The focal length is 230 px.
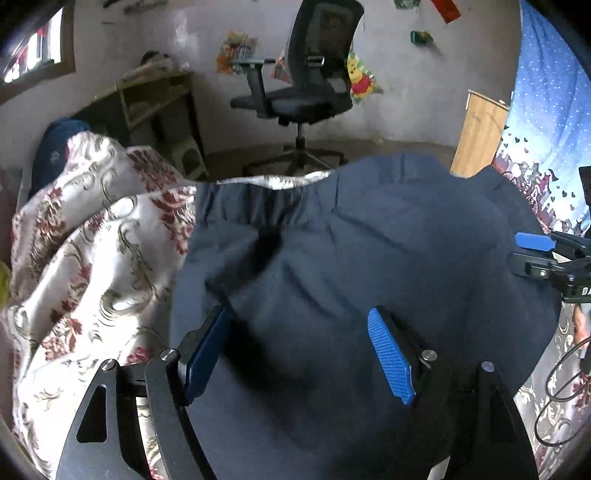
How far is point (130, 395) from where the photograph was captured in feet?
0.17

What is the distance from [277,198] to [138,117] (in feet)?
2.35

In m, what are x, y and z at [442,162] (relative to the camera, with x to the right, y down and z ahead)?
(1.242, -0.726, 1.516)

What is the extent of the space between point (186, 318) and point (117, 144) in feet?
1.48

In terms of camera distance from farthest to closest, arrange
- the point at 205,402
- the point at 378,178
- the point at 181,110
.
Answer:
the point at 181,110, the point at 378,178, the point at 205,402

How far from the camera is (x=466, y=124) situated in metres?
0.97

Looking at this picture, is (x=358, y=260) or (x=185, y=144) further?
(x=185, y=144)

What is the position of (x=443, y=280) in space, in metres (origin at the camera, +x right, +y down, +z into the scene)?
(0.090, 0.020, 0.116)

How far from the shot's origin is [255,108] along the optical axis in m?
0.78

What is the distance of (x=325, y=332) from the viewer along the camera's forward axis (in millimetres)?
113

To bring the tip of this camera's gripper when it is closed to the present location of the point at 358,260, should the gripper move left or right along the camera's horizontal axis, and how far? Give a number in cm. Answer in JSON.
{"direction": "right", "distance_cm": 4.0}

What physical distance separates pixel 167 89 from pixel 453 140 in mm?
2548

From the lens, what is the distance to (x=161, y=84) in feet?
2.21

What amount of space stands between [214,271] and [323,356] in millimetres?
82

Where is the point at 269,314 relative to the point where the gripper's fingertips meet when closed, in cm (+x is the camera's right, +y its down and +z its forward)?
(-1.5, 0.3, -0.7)

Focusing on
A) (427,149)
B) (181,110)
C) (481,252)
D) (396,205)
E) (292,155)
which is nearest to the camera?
(481,252)

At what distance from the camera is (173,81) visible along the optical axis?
0.81 metres

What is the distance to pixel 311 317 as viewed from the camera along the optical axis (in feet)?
0.39

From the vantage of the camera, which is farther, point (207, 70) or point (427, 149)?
point (427, 149)

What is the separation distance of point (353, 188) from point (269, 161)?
1093 millimetres

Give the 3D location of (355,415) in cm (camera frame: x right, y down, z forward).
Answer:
(2.8, 7.8, 8.1)

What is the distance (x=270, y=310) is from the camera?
12.5 cm

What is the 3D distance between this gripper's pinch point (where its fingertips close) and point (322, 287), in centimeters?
2.0

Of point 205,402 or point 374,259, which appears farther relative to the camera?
point 374,259

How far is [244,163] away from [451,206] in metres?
1.47

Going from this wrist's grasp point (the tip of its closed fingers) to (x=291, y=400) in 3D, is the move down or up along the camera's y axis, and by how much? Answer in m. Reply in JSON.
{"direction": "down", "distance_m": 0.039}

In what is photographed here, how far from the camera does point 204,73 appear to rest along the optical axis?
112.7cm
